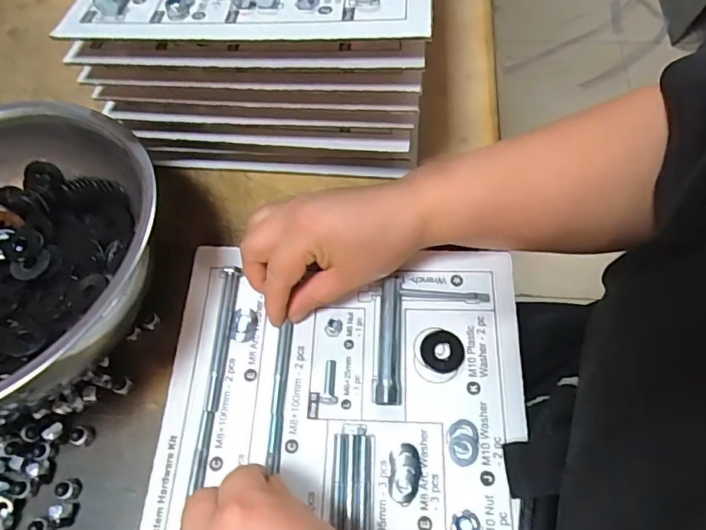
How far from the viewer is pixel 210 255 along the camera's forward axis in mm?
398

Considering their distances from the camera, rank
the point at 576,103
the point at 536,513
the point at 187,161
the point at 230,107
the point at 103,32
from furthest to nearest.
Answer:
the point at 576,103 → the point at 187,161 → the point at 230,107 → the point at 103,32 → the point at 536,513

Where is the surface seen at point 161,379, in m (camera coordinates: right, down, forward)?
(-0.136, 0.081, 0.363)

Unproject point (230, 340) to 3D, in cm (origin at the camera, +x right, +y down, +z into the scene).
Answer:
(-8.8, 5.4, 36.8)

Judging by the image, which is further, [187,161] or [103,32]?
[187,161]

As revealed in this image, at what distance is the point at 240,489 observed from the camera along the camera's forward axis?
25.5 cm

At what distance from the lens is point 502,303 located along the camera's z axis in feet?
1.210

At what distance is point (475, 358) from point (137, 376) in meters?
0.238

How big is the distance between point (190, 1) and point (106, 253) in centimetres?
19.1

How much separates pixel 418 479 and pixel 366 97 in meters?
0.253

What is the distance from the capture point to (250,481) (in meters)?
0.264

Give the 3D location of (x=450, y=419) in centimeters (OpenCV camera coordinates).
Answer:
(6.4, 10.2, 33.8)

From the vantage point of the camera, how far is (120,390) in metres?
0.354

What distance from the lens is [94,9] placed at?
33.7cm

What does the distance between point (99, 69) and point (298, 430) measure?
0.916 ft

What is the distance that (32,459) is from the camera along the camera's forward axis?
1.093 ft

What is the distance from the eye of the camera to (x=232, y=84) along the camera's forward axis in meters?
0.352

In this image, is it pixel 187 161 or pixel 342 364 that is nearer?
pixel 342 364

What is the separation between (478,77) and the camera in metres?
0.481

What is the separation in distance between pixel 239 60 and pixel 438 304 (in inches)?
8.47

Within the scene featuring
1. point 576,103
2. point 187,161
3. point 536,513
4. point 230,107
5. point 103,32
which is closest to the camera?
point 536,513

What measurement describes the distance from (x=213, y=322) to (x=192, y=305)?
0.93 inches

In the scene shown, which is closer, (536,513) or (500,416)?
(536,513)
